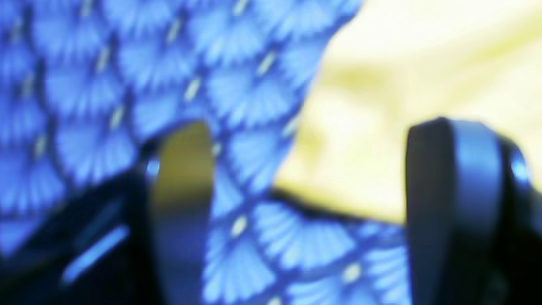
Camera distance of the point at 257,229?
A. 258mm
B. 176mm
B

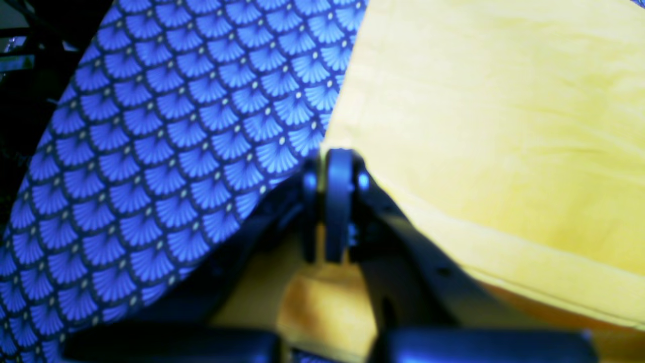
Camera distance of the point at 268,61?
A. 133mm
B. 228mm
B

